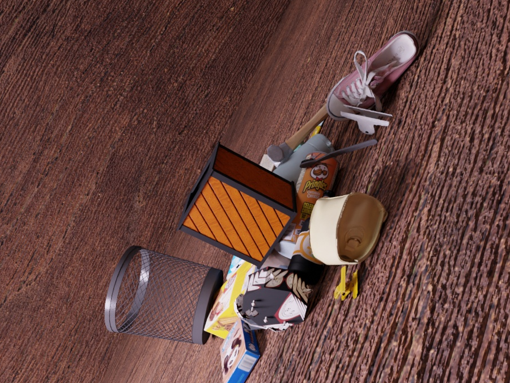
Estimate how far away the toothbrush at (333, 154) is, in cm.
101.8
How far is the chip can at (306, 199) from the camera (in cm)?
104.3
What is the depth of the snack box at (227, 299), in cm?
116.5
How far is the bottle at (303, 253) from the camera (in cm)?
95.0
